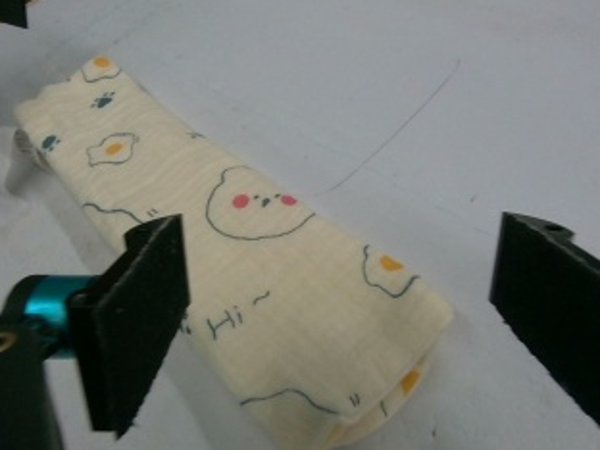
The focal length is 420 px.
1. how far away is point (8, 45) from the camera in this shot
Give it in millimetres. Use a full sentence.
From the lens, point (8, 45) is about 414 millimetres away.
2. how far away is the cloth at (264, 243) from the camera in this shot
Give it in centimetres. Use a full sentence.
Looking through the camera, the cloth at (264, 243) is about 17.1 centimetres away.
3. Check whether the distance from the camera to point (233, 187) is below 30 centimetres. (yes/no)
Yes.
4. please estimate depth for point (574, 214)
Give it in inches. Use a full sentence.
Looking through the camera, point (574, 214) is about 6.7 inches away.
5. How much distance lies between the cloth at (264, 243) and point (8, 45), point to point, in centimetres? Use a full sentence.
The cloth at (264, 243) and point (8, 45) are 41.6 centimetres apart.
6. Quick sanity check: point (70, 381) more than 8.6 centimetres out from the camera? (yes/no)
Yes.
